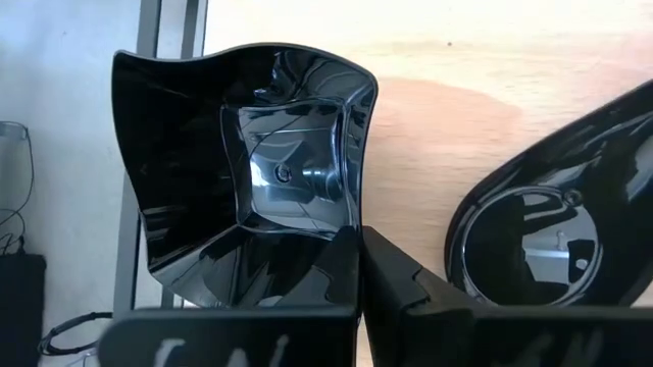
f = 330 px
Q1. Can you tell how much farther the camera is from pixel (290, 172) than from pixel (619, 143)? Use a full sentence.
A1. Depth-wise, pixel (290, 172) exceeds pixel (619, 143) by 1.6 inches.

Q2. Pixel (70, 140) or pixel (57, 333), farther from camera? Use a full sentence.
A2. Measured from the camera, the farther of pixel (70, 140) and pixel (57, 333) is pixel (70, 140).

Q3. How far is pixel (290, 172) to pixel (619, 143)? Use a full sentence.
A3. The 3D distance between pixel (290, 172) and pixel (619, 143) comes to 4.3 inches.

